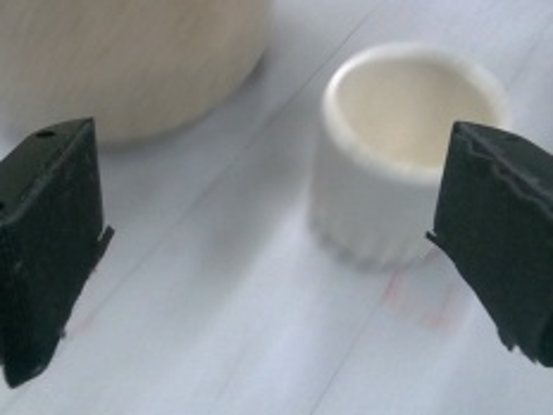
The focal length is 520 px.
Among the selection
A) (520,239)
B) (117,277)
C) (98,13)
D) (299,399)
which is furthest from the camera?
(117,277)

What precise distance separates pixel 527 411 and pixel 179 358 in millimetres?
130

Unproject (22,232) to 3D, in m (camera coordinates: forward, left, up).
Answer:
(0.074, 0.038, -0.004)

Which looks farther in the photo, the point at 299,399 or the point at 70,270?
the point at 299,399

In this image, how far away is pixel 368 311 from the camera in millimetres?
214

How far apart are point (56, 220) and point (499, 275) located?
0.08 metres

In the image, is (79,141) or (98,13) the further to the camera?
(98,13)

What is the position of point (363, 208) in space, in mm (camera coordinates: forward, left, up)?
(198, -32, 0)

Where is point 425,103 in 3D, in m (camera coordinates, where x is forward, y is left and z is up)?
(0.211, -0.059, 0.041)

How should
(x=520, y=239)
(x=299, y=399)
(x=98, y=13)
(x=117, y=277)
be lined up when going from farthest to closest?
(x=117, y=277) → (x=299, y=399) → (x=98, y=13) → (x=520, y=239)

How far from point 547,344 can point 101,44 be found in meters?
0.17

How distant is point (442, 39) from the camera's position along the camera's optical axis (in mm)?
306

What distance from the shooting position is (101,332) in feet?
0.67

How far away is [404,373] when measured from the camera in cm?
20.0

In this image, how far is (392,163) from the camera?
0.17 m

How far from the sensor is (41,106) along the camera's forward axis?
0.21m

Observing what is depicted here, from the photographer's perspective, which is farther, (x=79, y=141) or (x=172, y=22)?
(x=172, y=22)

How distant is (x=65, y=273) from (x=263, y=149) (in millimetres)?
172

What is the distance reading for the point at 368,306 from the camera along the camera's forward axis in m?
0.22

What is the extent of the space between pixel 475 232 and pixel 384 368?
112 mm

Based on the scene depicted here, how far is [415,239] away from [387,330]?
0.124 ft

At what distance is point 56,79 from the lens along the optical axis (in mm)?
198

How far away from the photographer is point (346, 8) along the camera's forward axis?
1.041 feet
